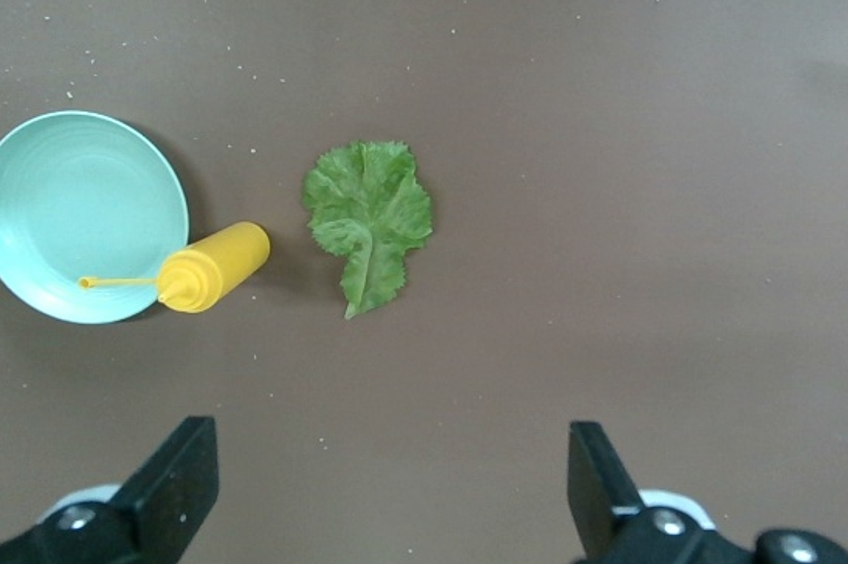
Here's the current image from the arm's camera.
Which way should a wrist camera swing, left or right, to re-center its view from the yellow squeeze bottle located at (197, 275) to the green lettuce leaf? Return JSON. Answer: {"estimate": "right"}
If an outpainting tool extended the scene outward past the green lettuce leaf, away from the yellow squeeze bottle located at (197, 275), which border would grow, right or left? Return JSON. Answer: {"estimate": "right"}
